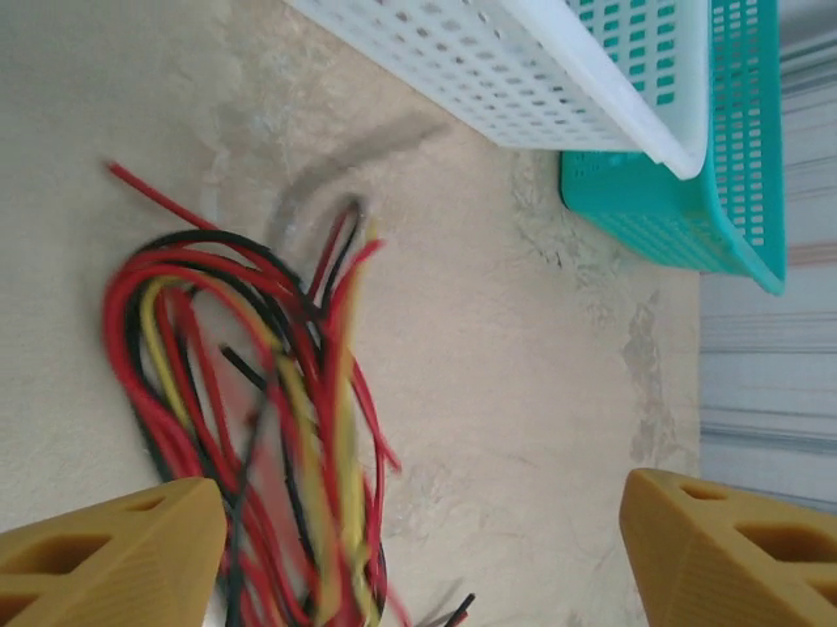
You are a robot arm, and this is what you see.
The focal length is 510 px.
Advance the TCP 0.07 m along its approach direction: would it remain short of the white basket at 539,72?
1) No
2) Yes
2
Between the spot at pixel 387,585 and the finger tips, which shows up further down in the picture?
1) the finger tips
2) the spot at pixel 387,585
2
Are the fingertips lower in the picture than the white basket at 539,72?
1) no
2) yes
2
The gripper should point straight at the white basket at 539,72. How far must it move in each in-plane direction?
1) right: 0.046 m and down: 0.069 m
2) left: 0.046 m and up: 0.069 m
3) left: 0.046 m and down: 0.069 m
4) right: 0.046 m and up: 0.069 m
4
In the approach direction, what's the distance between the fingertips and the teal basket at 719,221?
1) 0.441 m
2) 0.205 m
2
